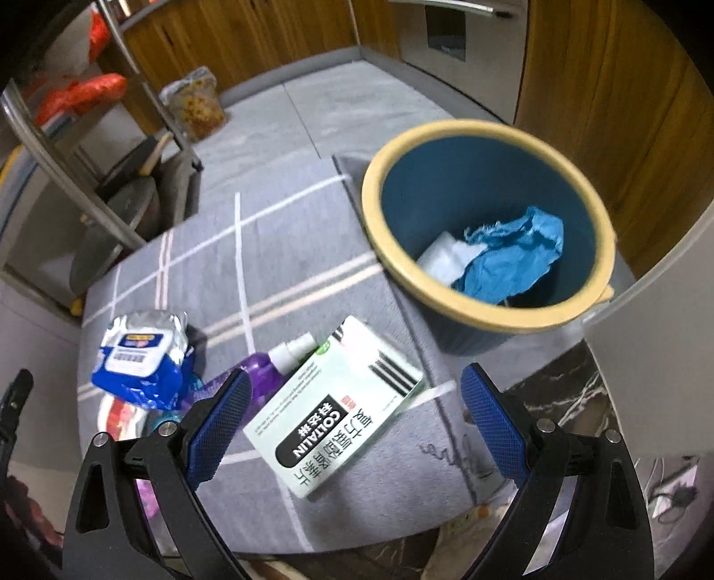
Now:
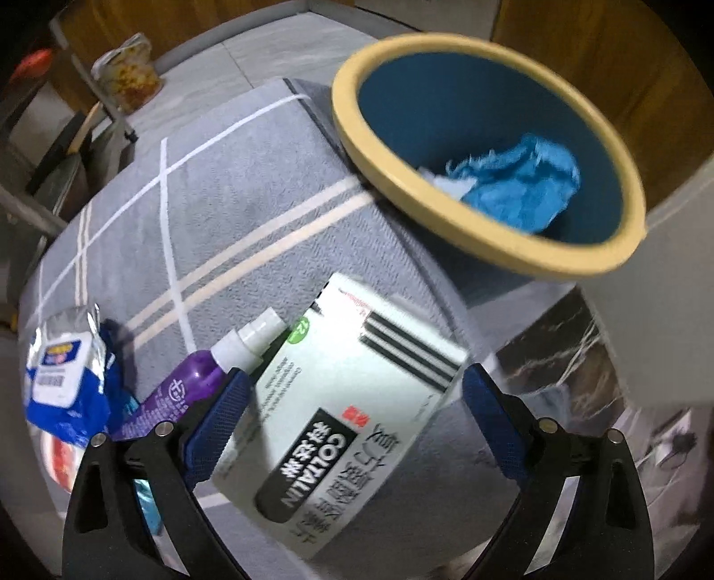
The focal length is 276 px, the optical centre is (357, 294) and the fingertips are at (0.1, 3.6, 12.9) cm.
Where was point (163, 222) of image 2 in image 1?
[237, 263]
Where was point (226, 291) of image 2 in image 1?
[281, 318]
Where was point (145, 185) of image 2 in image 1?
[222, 230]
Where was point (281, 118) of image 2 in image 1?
[328, 196]
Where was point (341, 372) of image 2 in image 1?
[344, 375]
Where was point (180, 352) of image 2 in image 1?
[244, 353]
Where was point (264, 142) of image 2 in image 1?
[315, 215]
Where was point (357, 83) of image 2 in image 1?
[382, 175]
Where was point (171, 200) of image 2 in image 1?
[244, 247]
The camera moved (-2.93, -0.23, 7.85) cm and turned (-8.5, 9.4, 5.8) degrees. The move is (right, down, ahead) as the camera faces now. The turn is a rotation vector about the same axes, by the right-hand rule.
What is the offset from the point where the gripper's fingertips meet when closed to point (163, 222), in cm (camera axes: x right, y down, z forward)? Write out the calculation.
Same point in image 1: (237, 263)
Lens distortion: too large to triangulate
Depth by eye ≈ 16.4 cm
Right of the camera ≈ -14.7 cm
Down from the camera ≈ -5.5 cm
From the fingertips = (right, down, depth) - fingertips = (-14.7, -5.5, 16.4) - (0.1, 3.6, 12.9) = (-14.8, -9.1, 3.5) cm
Between the fingers? no
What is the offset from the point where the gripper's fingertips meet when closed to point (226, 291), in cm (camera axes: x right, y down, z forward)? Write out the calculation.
Same point in image 1: (281, 318)
Lens distortion: small
Corrected for the turn = (281, 318) rotated by (8.5, -9.4, -5.8) degrees = (231, 288)
Shift in x = 231 - 226 = 5 px, too small to triangulate
Depth by eye ≈ 14.5 cm
Right of the camera ≈ -7.5 cm
Down from the camera ≈ -0.2 cm
From the fingertips = (right, down, depth) - fingertips = (-7.5, -0.2, 14.5) - (0.1, 3.6, 12.9) = (-7.6, -3.8, 1.6) cm
Between the fingers? no
